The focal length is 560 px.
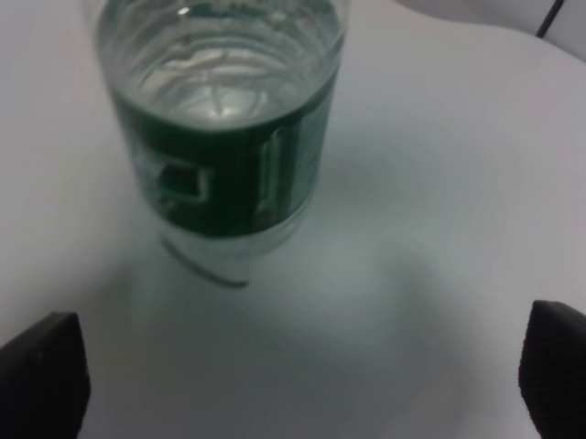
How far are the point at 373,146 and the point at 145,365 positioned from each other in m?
0.108

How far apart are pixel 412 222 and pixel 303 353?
59mm

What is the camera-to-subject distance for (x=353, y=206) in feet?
0.616

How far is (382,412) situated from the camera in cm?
15.1

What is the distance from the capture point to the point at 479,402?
155mm

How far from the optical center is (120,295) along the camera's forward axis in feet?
0.537

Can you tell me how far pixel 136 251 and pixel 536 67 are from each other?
0.581 feet

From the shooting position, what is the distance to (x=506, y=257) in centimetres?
18.2

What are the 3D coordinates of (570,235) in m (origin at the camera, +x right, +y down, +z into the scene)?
(0.092, 0.005, 0.188)

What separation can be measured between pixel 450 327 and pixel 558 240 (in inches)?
2.07

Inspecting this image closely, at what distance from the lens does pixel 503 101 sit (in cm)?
22.1

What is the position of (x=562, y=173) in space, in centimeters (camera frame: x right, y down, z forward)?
(9.6, -1.7, 20.3)

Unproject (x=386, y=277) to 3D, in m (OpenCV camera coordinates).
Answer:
(0.029, 0.018, 0.174)

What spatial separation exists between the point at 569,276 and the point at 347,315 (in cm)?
7.4

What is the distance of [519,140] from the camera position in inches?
8.28

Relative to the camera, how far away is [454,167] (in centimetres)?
20.0

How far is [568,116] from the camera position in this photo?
0.720ft

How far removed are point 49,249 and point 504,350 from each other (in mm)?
138
